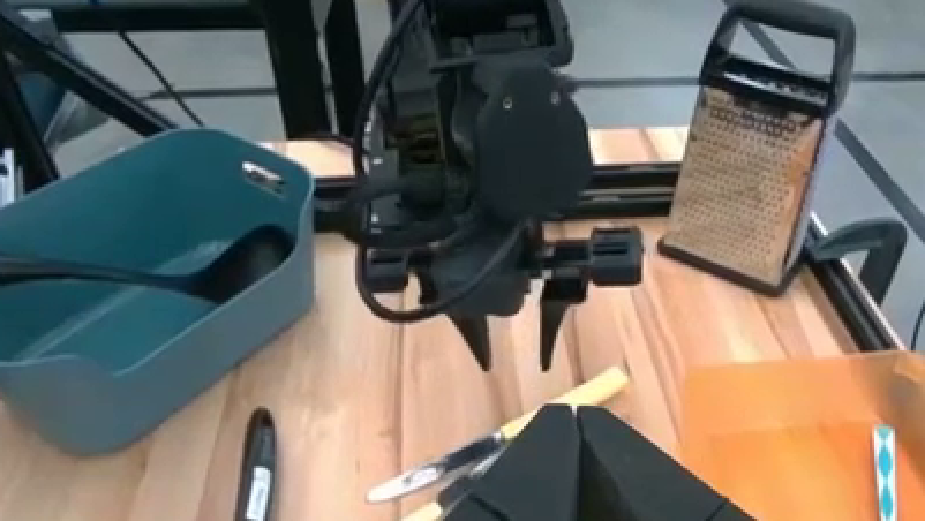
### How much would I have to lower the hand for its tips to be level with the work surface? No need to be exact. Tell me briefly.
The tool tip's height over the work surface is 37 cm.

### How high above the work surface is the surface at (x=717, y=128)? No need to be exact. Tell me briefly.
Measured up from the work surface, the surface at (x=717, y=128) is at 13 cm.

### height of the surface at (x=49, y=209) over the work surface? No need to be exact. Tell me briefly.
Measured up from the work surface, the surface at (x=49, y=209) is at 10 cm.

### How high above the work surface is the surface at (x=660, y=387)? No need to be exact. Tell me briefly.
The surface at (x=660, y=387) is 0 cm above the work surface.

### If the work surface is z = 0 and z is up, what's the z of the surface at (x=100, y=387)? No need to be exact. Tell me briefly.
Relative to the work surface, the height of the surface at (x=100, y=387) is 8 cm.

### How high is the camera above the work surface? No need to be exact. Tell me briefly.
The camera is 46 cm above the work surface.

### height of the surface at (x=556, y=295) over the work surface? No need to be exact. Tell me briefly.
Relative to the work surface, the height of the surface at (x=556, y=295) is 14 cm.

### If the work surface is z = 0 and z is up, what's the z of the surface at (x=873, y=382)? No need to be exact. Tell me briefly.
Relative to the work surface, the height of the surface at (x=873, y=382) is 4 cm.

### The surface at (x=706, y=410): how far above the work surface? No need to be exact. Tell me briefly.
The surface at (x=706, y=410) is 3 cm above the work surface.

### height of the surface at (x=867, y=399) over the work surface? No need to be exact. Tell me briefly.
The surface at (x=867, y=399) is 3 cm above the work surface.

